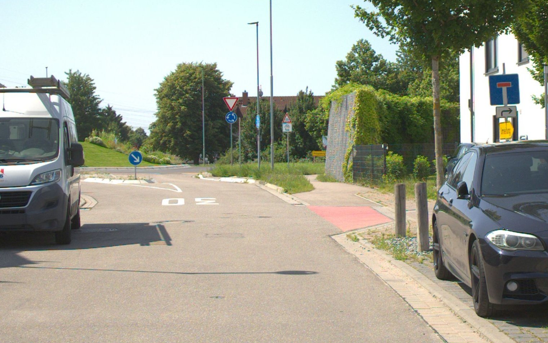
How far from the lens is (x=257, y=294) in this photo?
1246 cm

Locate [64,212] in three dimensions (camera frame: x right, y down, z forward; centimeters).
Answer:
(-312, 61, 1851)

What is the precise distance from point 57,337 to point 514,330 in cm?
358

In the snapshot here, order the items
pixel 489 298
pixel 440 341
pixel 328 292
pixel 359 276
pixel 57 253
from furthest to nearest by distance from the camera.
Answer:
pixel 57 253
pixel 359 276
pixel 328 292
pixel 489 298
pixel 440 341

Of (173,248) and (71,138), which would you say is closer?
(173,248)

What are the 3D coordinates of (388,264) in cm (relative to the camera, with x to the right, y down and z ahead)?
(147, 117, 1577)

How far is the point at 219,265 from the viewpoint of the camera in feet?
50.8

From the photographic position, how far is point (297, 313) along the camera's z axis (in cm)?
1108

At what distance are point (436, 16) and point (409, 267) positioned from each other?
12.5 feet

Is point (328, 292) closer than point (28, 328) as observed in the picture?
No

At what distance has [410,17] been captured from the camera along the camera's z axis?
18.0 meters

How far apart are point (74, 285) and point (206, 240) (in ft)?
20.5

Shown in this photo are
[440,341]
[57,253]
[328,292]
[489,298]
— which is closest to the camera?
[440,341]

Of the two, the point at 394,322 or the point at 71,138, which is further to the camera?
the point at 71,138

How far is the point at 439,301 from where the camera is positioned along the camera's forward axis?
38.9 ft

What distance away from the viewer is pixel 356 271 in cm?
1482

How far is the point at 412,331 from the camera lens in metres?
10.0

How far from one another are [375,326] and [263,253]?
7.09 m

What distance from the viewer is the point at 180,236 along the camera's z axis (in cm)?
2013

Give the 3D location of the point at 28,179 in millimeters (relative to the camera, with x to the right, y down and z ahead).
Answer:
(-3649, 109, 18440)

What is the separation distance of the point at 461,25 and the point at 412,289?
17.7 ft

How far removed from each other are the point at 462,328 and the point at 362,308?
54.1 inches

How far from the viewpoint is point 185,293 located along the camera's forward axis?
1256cm
